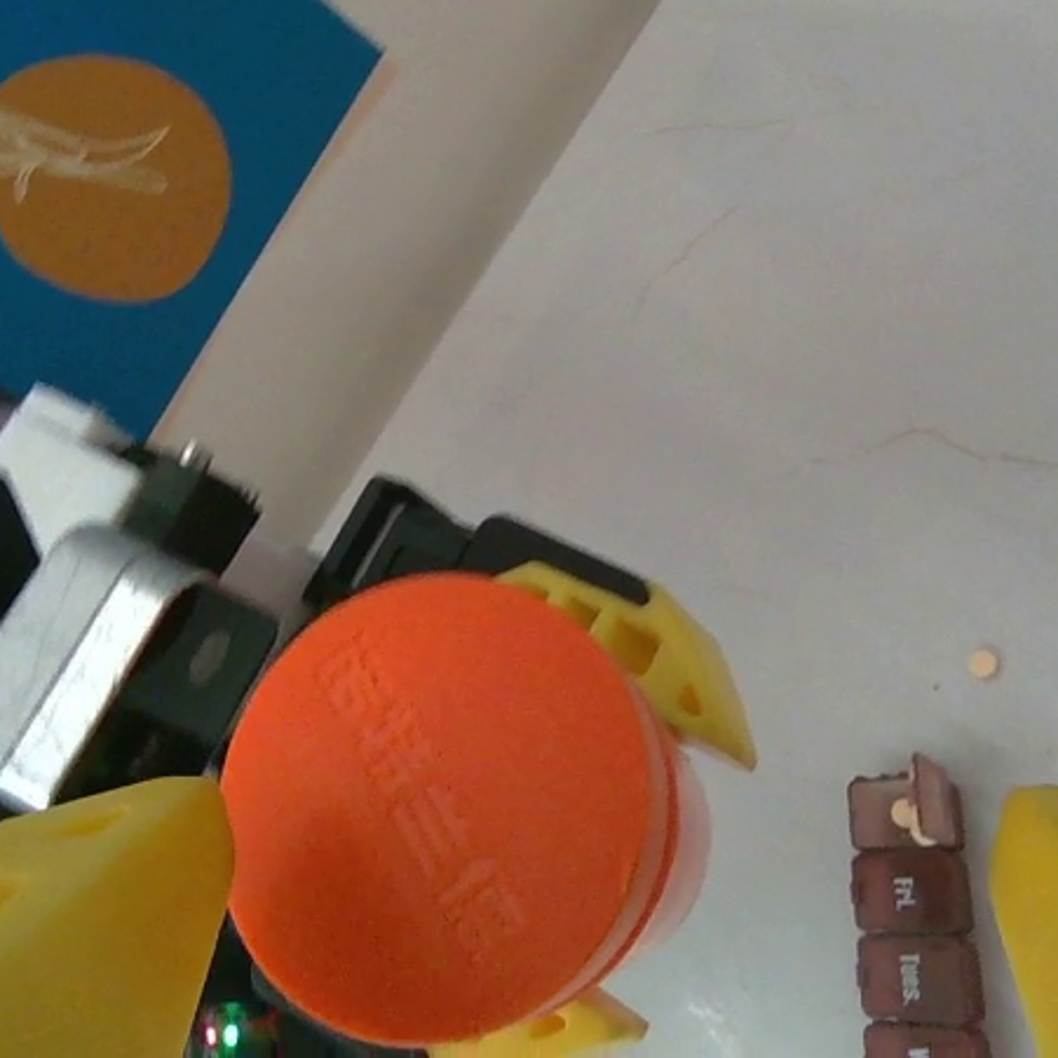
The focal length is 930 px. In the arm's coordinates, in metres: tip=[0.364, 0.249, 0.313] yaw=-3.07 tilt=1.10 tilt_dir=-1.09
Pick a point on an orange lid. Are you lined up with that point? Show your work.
Orange lid: at (444, 775)
Going straight down, the gripper lands at: (619, 826)
Offset right in the picture ≈ -0.017 m
Offset up in the picture ≈ 0.005 m
Picture right, in the arm's axes = (cos(yaw), sin(yaw)) = (cos(-3.07), sin(-3.07)) = (-0.997, -0.072)
Picture up, in the arm's axes = (-sin(yaw), cos(yaw)) = (0.072, -0.997)
Move = offset right · picture right + offset up · picture up = -0.017 · (-0.997, -0.072) + 0.005 · (0.072, -0.997) = (0.017, -0.004) m
Target = tip + move = (0.364, 0.249) + (0.017, -0.004) = (0.381, 0.245) m
Distance to move = √(0.017² + (-0.004)²) = 0.017 m
Lined up (within 0.02 m)? 0.017 < 0.02, so yes
